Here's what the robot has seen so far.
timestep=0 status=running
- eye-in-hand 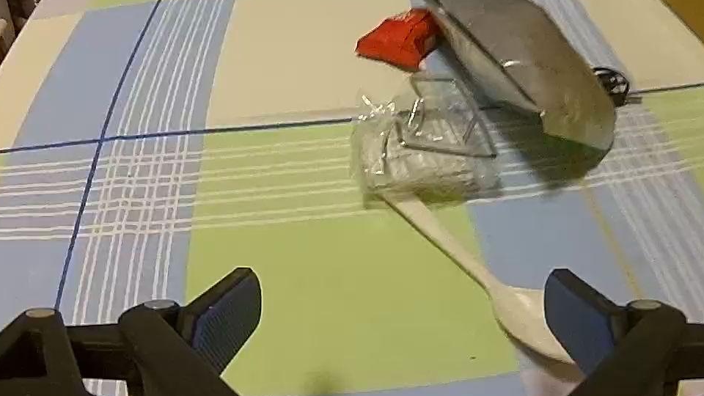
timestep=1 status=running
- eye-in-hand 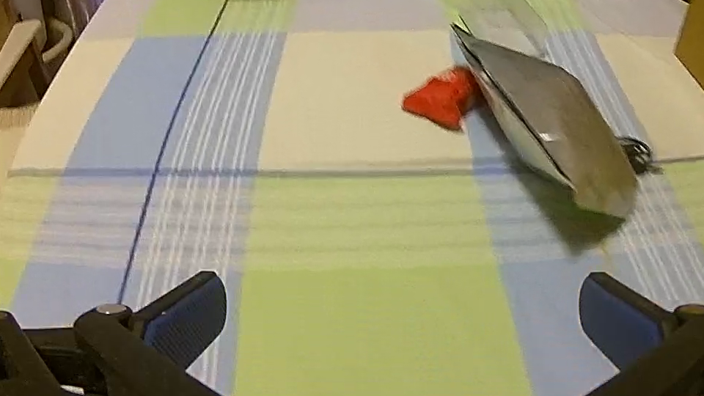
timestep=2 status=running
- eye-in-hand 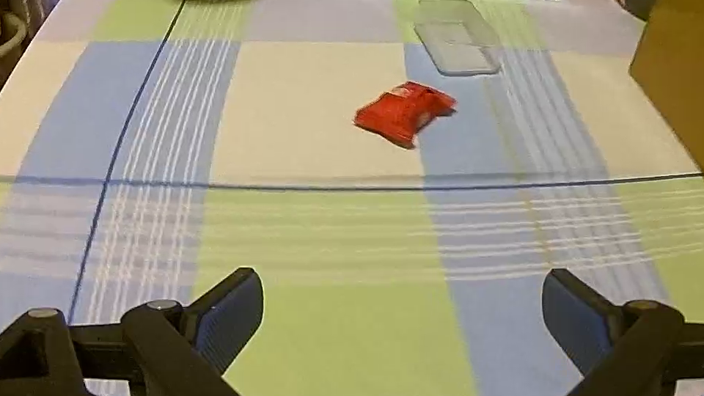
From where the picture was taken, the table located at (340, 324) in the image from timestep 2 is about 28 cm away.
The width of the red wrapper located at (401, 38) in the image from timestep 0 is 4 cm.
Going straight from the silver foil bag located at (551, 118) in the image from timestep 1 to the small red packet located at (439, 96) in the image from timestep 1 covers 9 cm.
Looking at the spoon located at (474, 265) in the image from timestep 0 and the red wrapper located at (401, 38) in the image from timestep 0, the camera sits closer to the spoon.
